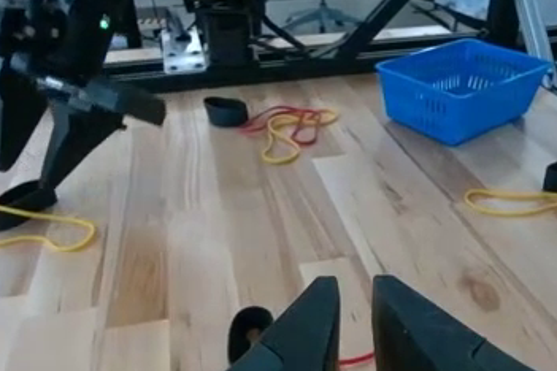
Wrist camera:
if the hand moves 60 cm straight ahead, does it still fall short of the blue basket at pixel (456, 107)
A) No B) Yes

A

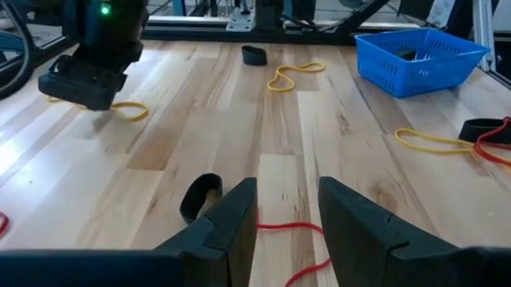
if the hand moves 20 cm straight ahead, does it still fall short of the blue basket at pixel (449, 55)
A) Yes B) No

A

